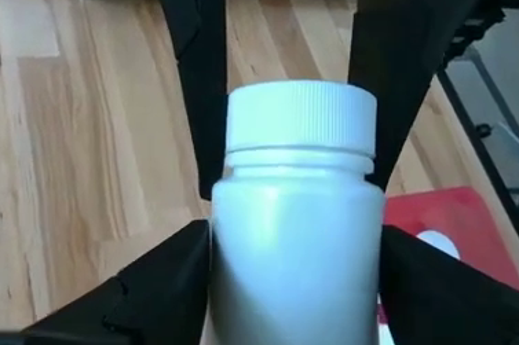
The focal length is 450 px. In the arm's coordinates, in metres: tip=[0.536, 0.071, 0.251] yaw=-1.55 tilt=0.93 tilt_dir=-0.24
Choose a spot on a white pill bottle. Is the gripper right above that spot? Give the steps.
White pill bottle: pixel (291, 337)
Spot straight below the gripper: (300, 247)
Error right in the image ≈ -0.006 m
Error up in the image ≈ -0.022 m
Image right, in the arm's axes = (cos(yaw), sin(yaw)) = (cos(-1.55), sin(-1.55)) = (0.021, -1.000)
Image up, in the arm's axes = (-sin(yaw), cos(yaw)) = (1.000, 0.021)
Move = error right × image right + error up × image up = -0.006 × (0.021, -1.000) + (-0.022) × (1.000, 0.021) = (-0.022, 0.006) m
Target = tip + move = (0.536, 0.071) + (-0.022, 0.006) = (0.514, 0.077) m
Distance to move = √((-0.022)² + 0.006²) = 0.023 m
Lined up (within 0.02 m)? 0.023 ≥ 0.02, so no
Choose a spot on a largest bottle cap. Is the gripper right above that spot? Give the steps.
Largest bottle cap: pixel (303, 113)
Spot straight below the gripper: (300, 247)
Error right in the image ≈ -0.012 m
Error up in the image ≈ 0.016 m
Image right, in the arm's axes = (cos(yaw), sin(yaw)) = (cos(-1.55), sin(-1.55)) = (0.021, -1.000)
Image up, in the arm's axes = (-sin(yaw), cos(yaw)) = (1.000, 0.021)
Move = error right × image right + error up × image up = -0.012 × (0.021, -1.000) + 0.016 × (1.000, 0.021) = (0.016, 0.012) m
Target = tip + move = (0.536, 0.071) + (0.016, 0.012) = (0.552, 0.083) m
Distance to move = √(0.016² + 0.012²) = 0.02000 m
Lined up (within 0.02 m)? 0.02000 ≥ 0.02, so no
